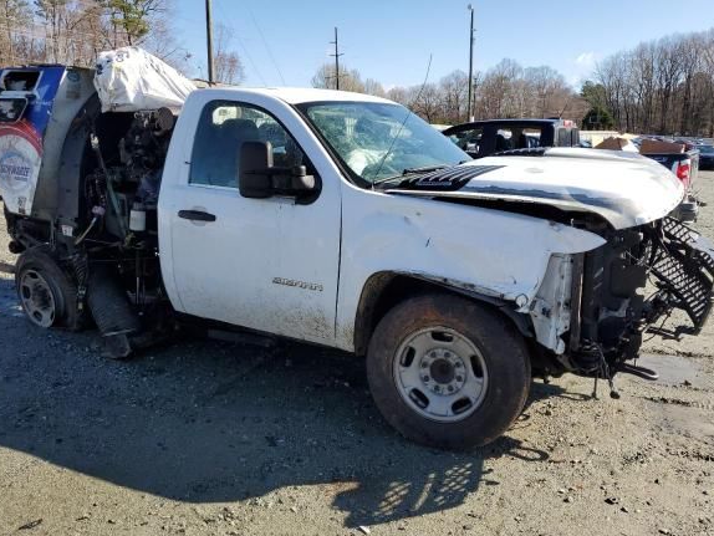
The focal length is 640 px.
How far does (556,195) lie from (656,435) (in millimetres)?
1737

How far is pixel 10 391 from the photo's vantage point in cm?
454

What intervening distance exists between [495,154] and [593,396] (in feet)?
6.70

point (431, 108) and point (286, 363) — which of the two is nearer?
point (286, 363)

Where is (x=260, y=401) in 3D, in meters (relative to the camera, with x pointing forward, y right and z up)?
(4.42, -0.67, -0.92)

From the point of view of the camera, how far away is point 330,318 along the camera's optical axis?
3980 millimetres

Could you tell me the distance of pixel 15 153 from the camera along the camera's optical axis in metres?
5.54

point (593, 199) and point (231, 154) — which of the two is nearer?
point (593, 199)

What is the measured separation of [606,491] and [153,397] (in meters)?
2.95

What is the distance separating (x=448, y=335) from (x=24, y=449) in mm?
2585

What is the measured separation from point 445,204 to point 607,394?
6.87 feet

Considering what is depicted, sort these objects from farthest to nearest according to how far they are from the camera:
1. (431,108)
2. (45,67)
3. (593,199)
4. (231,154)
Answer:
(431,108)
(45,67)
(231,154)
(593,199)

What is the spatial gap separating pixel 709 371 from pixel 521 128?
6334 mm

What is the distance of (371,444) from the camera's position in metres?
3.83

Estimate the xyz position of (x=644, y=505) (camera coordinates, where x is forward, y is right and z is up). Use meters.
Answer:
(3.23, 1.44, -1.19)

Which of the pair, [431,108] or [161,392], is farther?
[431,108]

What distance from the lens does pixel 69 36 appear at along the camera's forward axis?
129 feet

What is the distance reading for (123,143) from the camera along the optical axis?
5.32 metres

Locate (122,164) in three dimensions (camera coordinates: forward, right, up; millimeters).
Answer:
(5468, -1998, 879)

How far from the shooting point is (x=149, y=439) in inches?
153

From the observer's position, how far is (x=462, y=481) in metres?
3.45

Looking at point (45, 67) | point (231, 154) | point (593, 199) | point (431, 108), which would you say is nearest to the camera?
point (593, 199)

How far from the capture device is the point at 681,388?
4.67 metres
